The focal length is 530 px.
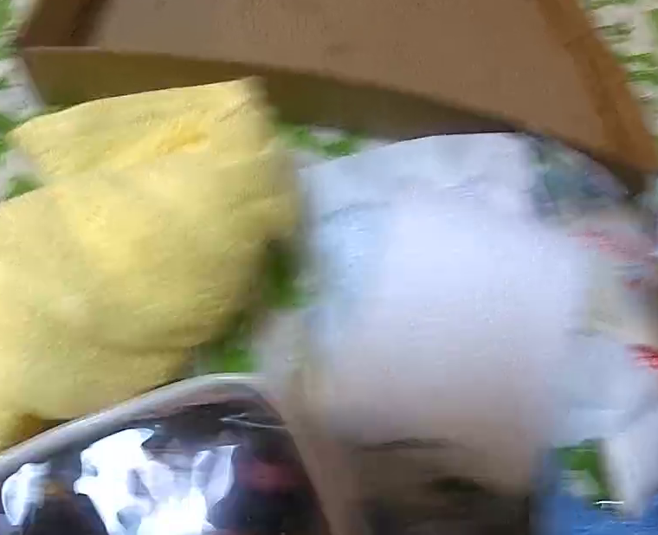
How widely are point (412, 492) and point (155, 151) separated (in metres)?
0.12

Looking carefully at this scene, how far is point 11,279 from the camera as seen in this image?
0.11 metres

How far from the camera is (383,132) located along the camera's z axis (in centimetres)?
21.7

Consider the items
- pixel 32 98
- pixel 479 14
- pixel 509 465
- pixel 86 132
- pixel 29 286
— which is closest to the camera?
pixel 29 286

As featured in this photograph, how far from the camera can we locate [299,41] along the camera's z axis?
0.800ft

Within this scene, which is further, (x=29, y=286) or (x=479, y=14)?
(x=479, y=14)

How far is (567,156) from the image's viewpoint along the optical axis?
0.675 feet

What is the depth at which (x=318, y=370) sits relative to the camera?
15.7 cm

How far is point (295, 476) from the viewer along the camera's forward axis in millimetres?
103

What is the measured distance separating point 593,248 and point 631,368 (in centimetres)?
4.3

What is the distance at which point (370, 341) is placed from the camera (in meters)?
0.16

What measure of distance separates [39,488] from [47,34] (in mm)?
183

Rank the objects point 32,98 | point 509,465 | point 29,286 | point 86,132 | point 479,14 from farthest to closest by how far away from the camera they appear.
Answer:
1. point 479,14
2. point 32,98
3. point 86,132
4. point 509,465
5. point 29,286

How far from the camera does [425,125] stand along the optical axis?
0.695 feet

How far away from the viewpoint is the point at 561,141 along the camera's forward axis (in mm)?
209

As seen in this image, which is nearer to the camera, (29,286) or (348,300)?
(29,286)

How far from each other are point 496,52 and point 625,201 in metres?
0.12

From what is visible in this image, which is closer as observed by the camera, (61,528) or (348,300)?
(61,528)

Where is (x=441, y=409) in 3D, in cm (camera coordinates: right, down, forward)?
(3.3, 3.8, 14.5)

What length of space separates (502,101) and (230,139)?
18.3 cm

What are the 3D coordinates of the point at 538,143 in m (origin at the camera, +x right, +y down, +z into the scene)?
(0.086, -0.053, 0.202)

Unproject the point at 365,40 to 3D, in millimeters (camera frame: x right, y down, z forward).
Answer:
(23, -117, 256)

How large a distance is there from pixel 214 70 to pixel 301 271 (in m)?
0.08
